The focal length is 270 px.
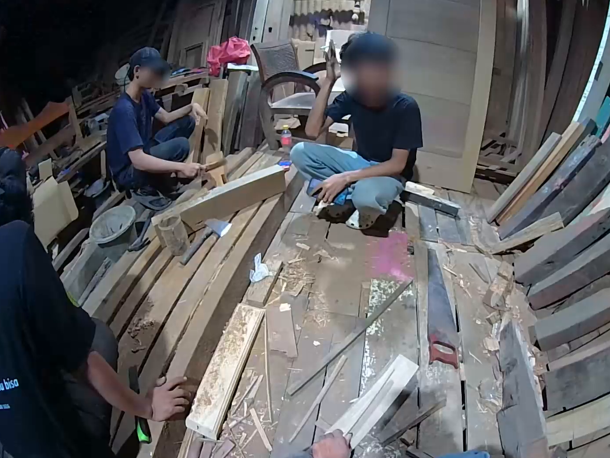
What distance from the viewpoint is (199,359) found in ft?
2.305

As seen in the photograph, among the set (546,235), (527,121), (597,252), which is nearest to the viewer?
(597,252)

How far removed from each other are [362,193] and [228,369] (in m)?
0.738

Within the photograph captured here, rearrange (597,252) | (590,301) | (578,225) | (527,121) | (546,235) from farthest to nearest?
(527,121) > (546,235) > (578,225) > (590,301) > (597,252)

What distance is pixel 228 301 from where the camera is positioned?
2.906 feet

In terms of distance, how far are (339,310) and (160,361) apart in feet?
2.079

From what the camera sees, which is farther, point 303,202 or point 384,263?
point 303,202

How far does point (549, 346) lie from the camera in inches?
23.81

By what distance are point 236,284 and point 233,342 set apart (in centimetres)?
21.8

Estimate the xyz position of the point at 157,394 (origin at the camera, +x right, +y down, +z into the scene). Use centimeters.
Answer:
(-41.4, 42.4, 54.0)

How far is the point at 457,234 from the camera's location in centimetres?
118.5

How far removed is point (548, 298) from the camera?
2.224 ft

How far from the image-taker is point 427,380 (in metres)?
0.660

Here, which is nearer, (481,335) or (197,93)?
(481,335)

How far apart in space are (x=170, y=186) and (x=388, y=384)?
181.0 cm

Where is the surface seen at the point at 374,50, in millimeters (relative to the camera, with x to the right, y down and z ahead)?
(237, -695, 855)

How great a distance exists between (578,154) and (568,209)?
0.306m

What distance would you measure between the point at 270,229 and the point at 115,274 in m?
0.782

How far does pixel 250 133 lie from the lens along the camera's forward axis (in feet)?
6.382

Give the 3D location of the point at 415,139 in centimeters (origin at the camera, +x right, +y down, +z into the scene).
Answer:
(44.5, -37.7, 100.6)

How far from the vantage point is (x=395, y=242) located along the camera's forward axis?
1.161m

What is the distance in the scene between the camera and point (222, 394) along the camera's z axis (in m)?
0.659

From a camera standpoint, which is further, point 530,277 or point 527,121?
point 527,121
